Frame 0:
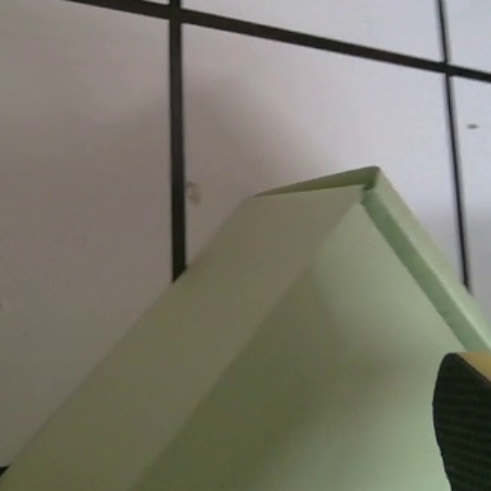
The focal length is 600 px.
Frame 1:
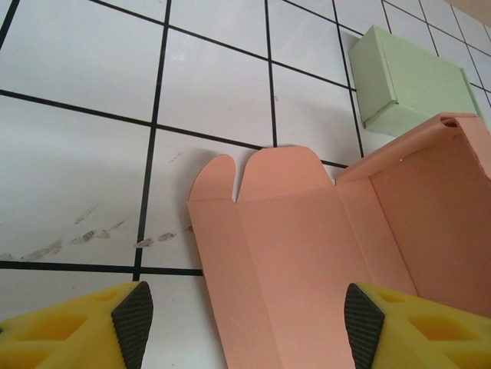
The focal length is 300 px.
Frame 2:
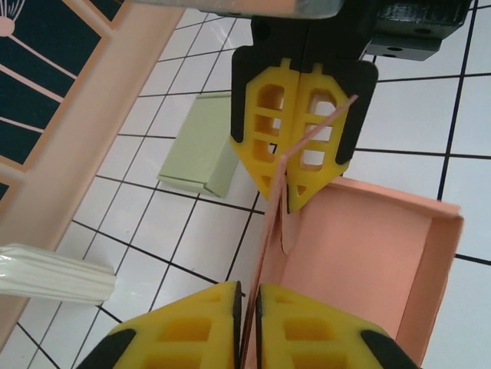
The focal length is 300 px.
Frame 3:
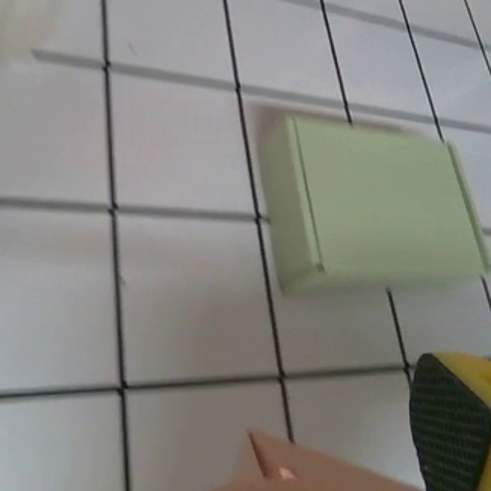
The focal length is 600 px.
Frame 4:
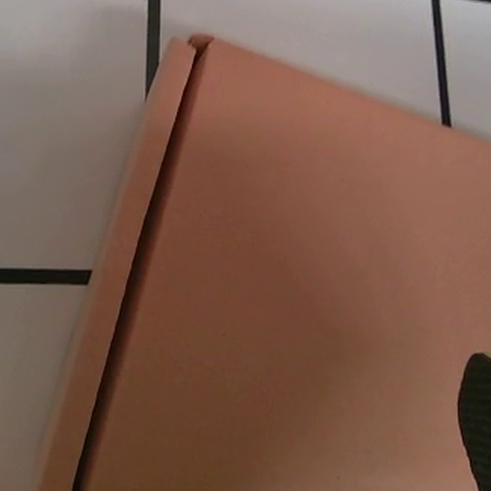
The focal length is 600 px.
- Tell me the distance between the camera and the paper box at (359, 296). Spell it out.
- thirteen centimetres
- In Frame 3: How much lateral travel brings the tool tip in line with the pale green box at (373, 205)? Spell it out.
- right: twelve centimetres
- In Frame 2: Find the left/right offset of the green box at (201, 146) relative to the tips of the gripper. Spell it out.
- left: six centimetres
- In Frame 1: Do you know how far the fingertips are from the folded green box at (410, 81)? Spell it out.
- thirty-one centimetres
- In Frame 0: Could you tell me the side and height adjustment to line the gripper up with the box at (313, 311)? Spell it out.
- right: two centimetres, then up: zero centimetres
